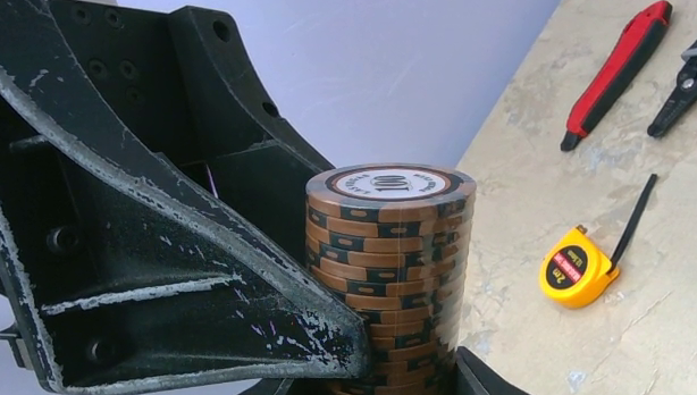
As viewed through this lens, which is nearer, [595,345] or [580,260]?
[595,345]

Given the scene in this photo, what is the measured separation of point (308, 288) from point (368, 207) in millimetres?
22

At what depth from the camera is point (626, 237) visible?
372 mm

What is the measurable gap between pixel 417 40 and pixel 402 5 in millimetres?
46

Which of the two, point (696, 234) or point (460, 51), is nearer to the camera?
point (696, 234)

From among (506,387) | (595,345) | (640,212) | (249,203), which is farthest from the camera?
(640,212)

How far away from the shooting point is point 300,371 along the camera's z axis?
0.105m

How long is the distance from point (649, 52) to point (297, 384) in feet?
1.606

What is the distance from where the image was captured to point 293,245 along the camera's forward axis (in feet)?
0.531

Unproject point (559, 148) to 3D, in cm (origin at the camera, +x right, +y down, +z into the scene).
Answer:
(22.0, -5.2, 50.3)

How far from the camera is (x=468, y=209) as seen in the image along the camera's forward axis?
107mm

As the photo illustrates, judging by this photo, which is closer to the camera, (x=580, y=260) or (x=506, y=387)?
(x=506, y=387)

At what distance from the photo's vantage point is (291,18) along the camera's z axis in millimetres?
598

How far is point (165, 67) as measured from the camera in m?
0.170

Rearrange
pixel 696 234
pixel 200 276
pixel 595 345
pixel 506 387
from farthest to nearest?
pixel 595 345 → pixel 696 234 → pixel 200 276 → pixel 506 387

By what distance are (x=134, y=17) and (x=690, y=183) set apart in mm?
379

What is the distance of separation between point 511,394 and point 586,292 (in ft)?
1.037

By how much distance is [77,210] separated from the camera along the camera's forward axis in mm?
131

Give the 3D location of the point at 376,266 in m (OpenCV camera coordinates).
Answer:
(0.006, 0.014, 0.102)

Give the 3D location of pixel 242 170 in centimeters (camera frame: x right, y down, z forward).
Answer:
(-3.5, -0.8, 16.6)

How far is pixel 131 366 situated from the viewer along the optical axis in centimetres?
12.7

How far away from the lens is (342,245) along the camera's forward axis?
0.339 feet

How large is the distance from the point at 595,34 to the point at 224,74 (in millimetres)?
519
